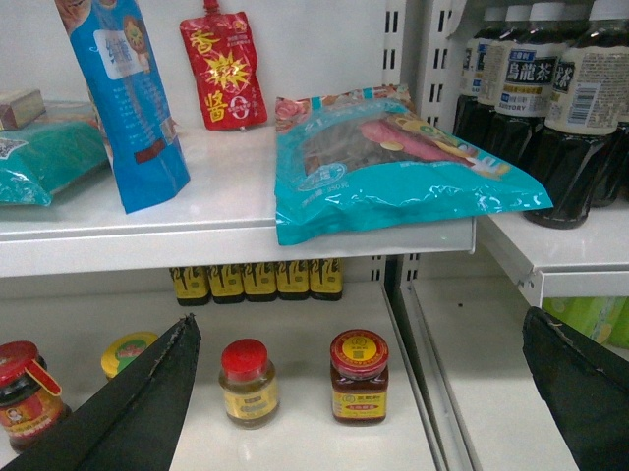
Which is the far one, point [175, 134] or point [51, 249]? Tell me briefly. Point [175, 134] lies farther out.
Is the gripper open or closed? The gripper is open.
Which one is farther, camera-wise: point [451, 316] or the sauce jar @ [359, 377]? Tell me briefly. Looks like point [451, 316].
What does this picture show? White store-style shelves hold jars with red lids, plastic packets and dark bottles, with two dark gripper fingers in the foreground.
